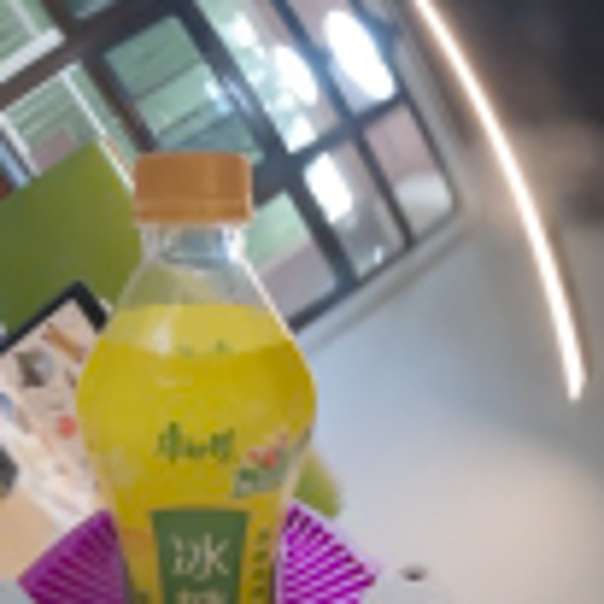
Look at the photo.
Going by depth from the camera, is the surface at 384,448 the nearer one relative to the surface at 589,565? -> No
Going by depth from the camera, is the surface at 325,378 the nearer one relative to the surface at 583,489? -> No
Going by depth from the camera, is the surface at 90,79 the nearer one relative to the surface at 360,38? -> No
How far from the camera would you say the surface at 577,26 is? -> 1.85 meters
